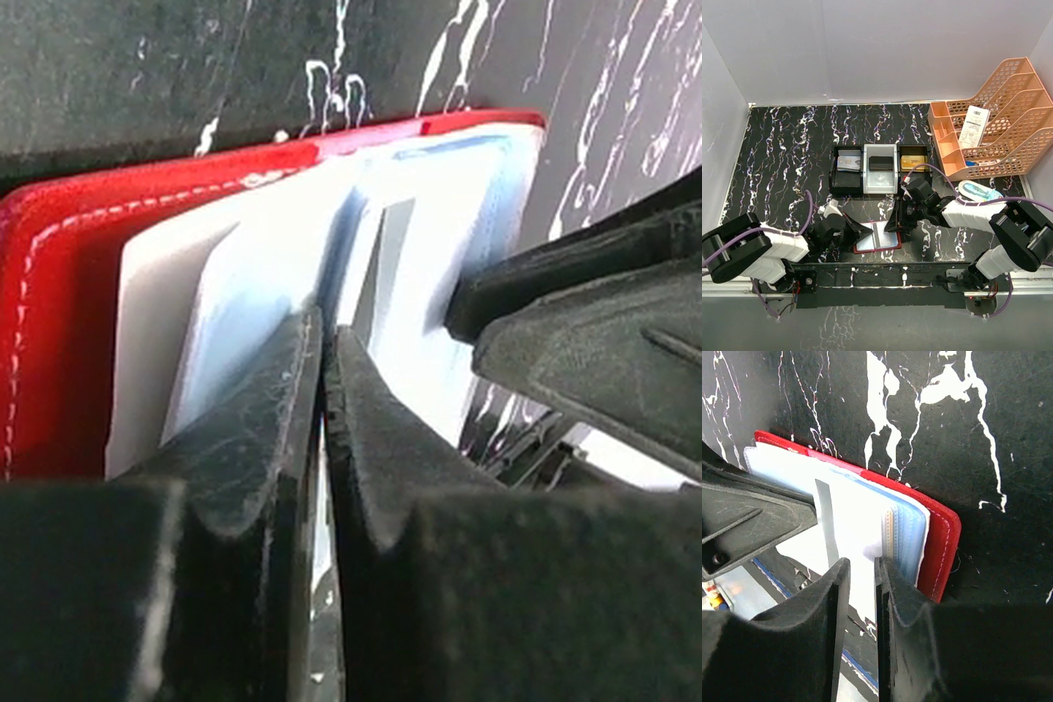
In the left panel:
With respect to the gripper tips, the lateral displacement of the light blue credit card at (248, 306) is 0.4 in to the left.
